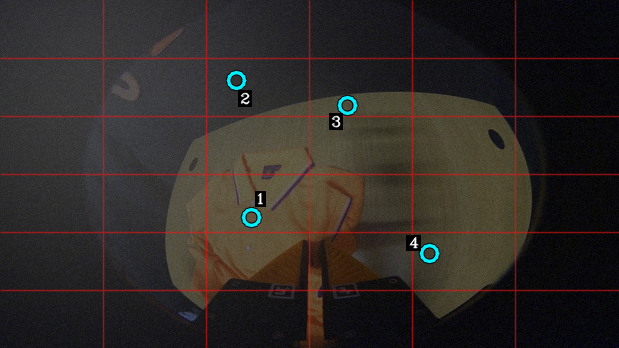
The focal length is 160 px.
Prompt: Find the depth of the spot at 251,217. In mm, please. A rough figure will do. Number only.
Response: 239

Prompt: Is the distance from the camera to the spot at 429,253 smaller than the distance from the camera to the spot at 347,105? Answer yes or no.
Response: yes

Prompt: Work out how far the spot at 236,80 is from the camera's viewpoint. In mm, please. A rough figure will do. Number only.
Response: 237

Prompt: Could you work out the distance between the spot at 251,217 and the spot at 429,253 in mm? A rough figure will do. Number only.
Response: 276

